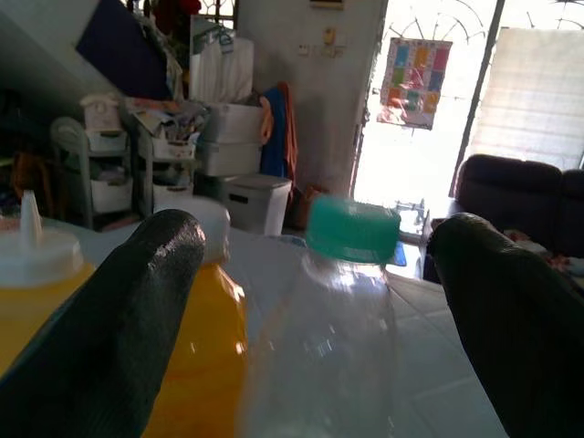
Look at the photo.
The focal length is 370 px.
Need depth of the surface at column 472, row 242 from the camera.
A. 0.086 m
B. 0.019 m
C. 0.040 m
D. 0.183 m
A
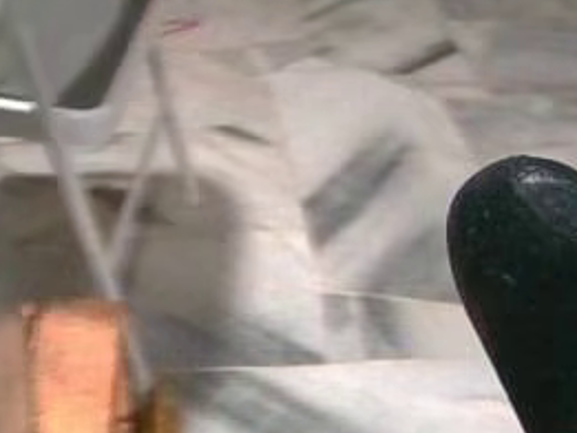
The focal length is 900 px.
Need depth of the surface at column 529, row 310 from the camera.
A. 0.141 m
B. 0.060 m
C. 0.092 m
C
